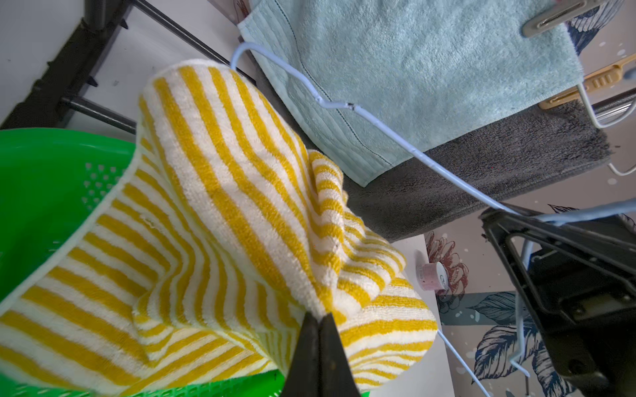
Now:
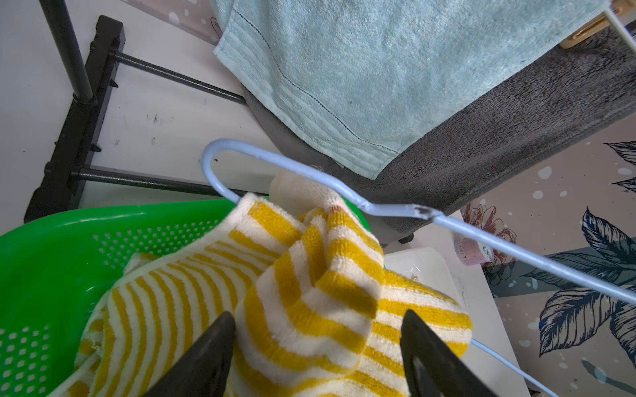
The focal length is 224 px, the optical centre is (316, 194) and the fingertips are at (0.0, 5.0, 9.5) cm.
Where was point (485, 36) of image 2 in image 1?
[488, 80]
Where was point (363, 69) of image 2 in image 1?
[379, 81]
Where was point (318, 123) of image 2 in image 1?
[326, 121]
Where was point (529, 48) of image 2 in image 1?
[519, 99]
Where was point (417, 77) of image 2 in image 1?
[426, 100]
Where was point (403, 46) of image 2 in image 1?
[419, 70]
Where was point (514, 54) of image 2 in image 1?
[507, 101]
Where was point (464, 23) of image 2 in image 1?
[473, 64]
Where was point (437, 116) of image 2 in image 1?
[435, 139]
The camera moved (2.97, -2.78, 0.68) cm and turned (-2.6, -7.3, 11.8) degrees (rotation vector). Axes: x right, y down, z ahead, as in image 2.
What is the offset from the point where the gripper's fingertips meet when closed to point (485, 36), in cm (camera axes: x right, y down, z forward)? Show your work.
Match in image 1: (488, 80)
Lens distortion: small
With the camera's turn undone = (488, 80) rotated by (2.6, 7.3, -11.8) degrees = (511, 12)
Shift in x = 511 − 485 = 26 px
Pixels from centre = 511 − 316 = 195 px
Depth = (focal length × move right − pixels from centre × move ahead) / shift = (224 × 2.97 − 195 × 0.68) / 26 = (665.28 − 132.6) / 26 = 532.68 / 26 = 20.5 cm
Right of the camera ≈ 15.5 cm
Down from the camera ≈ -13.6 cm
From the fingertips = (right, down, depth) − fingertips = (15.5, -13.6, 20.5) − (0.0, 5.0, 9.5) = (15.5, -18.6, 11.0) cm
Between the fingers? no
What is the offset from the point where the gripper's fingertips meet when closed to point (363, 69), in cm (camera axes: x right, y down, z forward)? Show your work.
Match in image 1: (379, 81)
Lens distortion: small, but non-square pixels can throw off triangulation
Depth ≈ 26.0 cm
Right of the camera ≈ 5.5 cm
Down from the camera ≈ -13.5 cm
From the fingertips = (right, down, depth) − fingertips = (5.5, -13.5, 26.0) − (0.0, 5.0, 9.5) = (5.5, -18.5, 16.5) cm
Between the fingers? no
